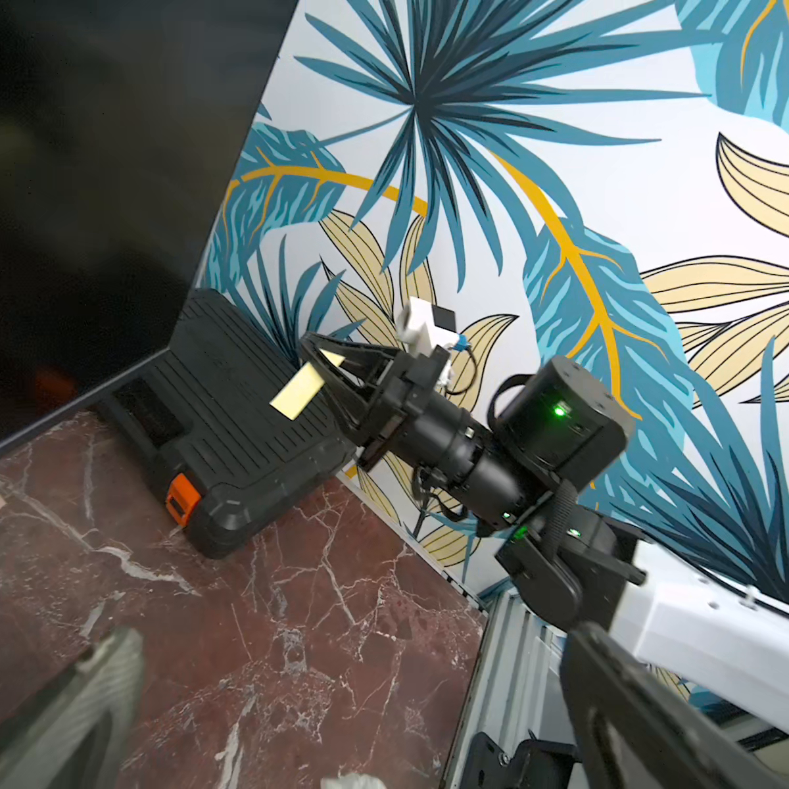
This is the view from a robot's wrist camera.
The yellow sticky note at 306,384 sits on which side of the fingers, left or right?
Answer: left
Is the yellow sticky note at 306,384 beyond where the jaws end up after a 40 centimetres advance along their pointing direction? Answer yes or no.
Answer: No.
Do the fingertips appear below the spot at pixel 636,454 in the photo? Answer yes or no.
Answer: Yes.
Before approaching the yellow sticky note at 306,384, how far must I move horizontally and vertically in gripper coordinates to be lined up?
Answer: 3.3 centimetres left, 5.5 centimetres down.
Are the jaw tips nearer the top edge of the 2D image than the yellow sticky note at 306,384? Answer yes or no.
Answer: No.
